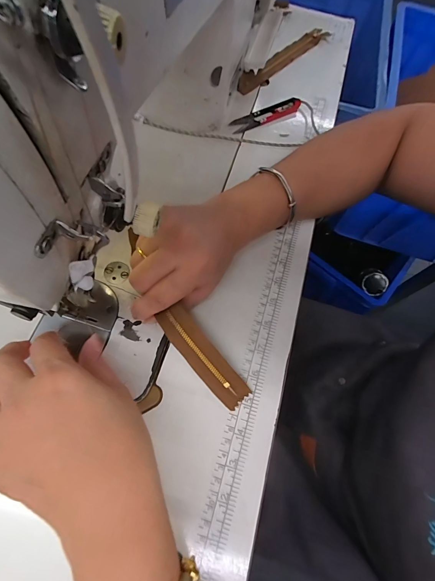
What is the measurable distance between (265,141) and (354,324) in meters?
0.31

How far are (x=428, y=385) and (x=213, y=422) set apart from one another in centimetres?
18.0

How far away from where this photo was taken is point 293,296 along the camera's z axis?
310mm

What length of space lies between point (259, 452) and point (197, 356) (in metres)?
0.09

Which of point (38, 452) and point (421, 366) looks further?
point (421, 366)

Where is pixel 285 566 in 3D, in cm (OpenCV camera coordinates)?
(6.5, 26.5, 27.3)

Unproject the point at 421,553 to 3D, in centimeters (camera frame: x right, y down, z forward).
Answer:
(12.9, 16.7, 18.6)

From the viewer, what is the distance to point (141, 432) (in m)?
0.17

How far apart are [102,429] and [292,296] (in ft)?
0.71

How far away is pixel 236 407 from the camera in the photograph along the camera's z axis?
25.5 cm

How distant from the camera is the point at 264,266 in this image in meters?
0.32

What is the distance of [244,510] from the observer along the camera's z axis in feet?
0.73

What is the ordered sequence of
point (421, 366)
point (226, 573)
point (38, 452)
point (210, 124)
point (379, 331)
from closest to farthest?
point (38, 452), point (226, 573), point (421, 366), point (210, 124), point (379, 331)

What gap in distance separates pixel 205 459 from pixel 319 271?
0.69 metres

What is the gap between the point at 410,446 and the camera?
236 millimetres

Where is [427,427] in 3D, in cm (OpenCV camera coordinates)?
(16.0, 10.6, 23.3)

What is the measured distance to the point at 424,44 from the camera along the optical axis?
74.7 centimetres

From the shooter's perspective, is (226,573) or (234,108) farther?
(234,108)

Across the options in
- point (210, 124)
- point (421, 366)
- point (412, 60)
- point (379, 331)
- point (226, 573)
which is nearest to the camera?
point (226, 573)

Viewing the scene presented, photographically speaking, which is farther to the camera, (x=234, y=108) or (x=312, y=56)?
(x=312, y=56)

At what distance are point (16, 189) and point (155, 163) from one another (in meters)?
0.28

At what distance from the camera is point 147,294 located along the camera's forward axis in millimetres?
237

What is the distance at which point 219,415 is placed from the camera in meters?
0.25
